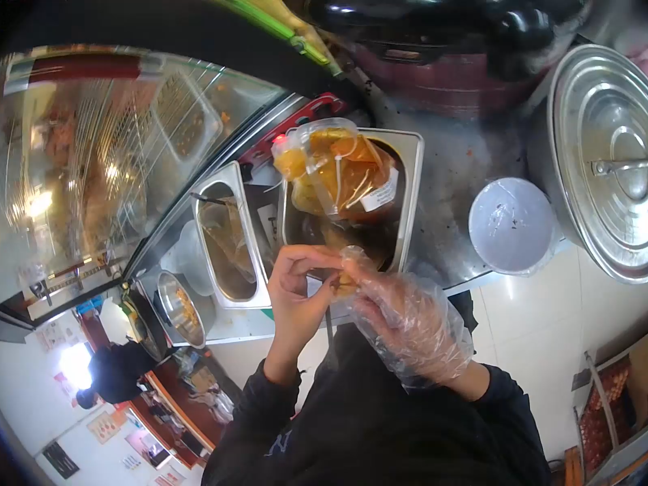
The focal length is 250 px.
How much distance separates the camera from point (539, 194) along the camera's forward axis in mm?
179

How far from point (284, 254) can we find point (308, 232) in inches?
3.15

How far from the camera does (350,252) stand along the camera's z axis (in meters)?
0.240

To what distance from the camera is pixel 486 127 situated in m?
0.245

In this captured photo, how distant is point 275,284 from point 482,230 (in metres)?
0.247

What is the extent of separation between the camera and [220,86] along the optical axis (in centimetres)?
26.8

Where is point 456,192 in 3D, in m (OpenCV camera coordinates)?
(0.169, -0.065, 0.284)

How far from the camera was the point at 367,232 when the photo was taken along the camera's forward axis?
317mm

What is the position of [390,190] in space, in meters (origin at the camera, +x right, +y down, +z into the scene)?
(0.060, -0.048, 0.221)

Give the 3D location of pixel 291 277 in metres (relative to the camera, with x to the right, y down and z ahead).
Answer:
(-0.033, 0.035, 0.253)

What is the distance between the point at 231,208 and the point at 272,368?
194 millimetres

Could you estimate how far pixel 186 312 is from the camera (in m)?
0.601

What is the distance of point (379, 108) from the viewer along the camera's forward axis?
0.311 metres

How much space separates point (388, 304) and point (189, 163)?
0.312 metres

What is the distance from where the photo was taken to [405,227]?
23.4cm

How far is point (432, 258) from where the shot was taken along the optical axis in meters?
0.316
